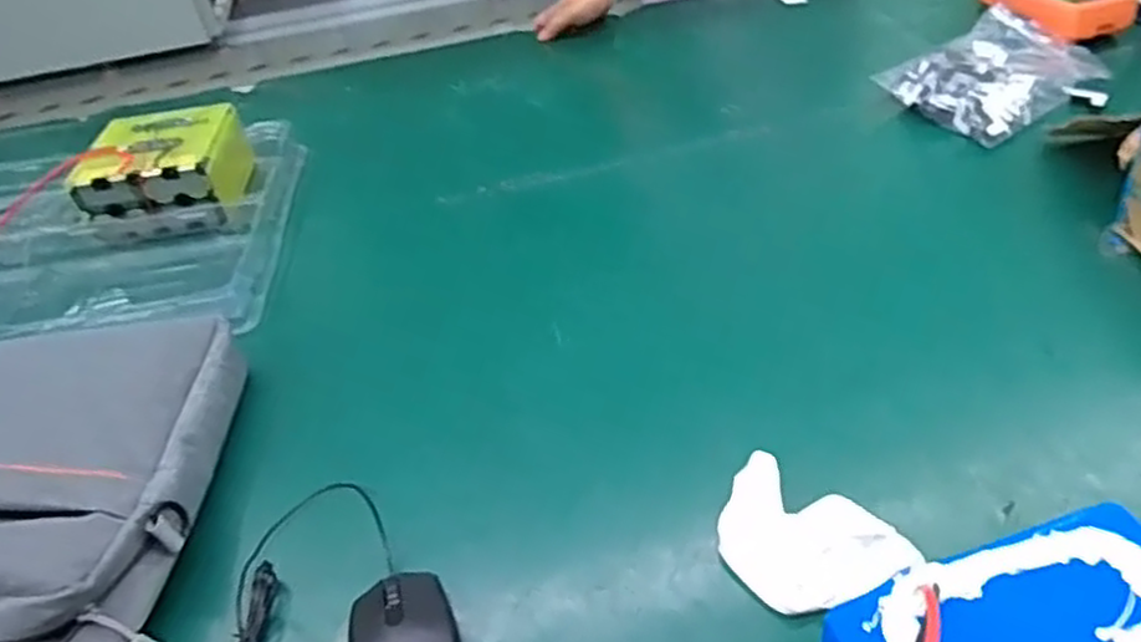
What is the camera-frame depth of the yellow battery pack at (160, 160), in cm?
91.9
